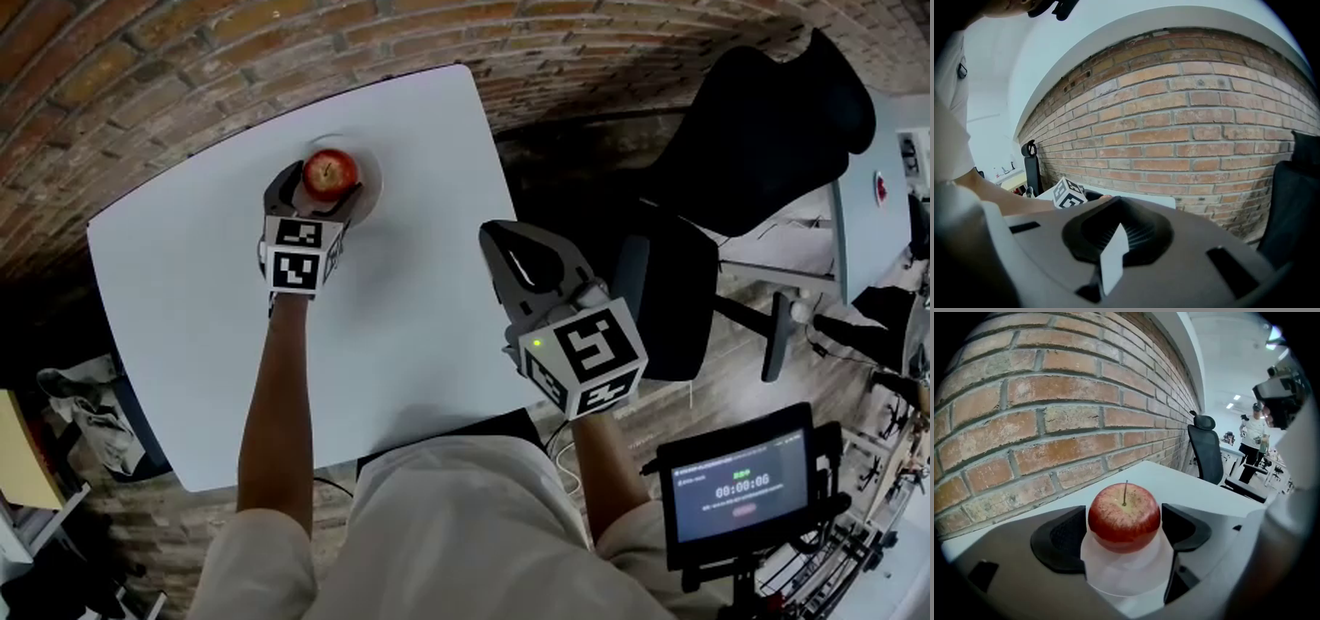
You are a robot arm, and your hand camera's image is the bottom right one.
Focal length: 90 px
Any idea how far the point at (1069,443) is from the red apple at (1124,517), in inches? 6.3 inches.
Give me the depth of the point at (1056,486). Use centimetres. 15.7 centimetres.
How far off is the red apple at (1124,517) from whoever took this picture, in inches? 3.0 inches.
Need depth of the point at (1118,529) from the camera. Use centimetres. 7.1 centimetres.
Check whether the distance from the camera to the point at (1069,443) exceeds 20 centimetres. No.
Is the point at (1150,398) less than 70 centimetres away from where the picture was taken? Yes.
